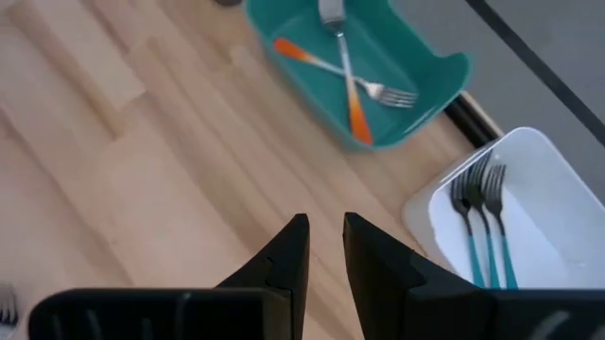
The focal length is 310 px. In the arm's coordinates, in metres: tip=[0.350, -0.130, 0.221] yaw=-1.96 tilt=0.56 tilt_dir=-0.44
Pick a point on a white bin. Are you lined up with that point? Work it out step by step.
White bin: at (529, 235)
Where the gripper would land: (302, 229)
Error right in the image ≈ 0.257 m
Error up in the image ≈ -0.005 m
Image right, in the arm's axes = (cos(yaw), sin(yaw)) = (cos(-1.96), sin(-1.96)) = (-0.379, -0.925)
Image up, in the arm's axes = (-sin(yaw), cos(yaw)) = (0.925, -0.379)
Move = error right · image right + error up · image up = 0.257 · (-0.379, -0.925) + (-0.005) · (0.925, -0.379) = (-0.102, -0.236) m
New position = tip + move = (0.350, -0.130) + (-0.102, -0.236) = (0.248, -0.366) m
Length of the move = √((-0.102)² + (-0.236)²) = 0.257 m
Lined up (within 0.02 m)? 0.257 ≥ 0.02, so no
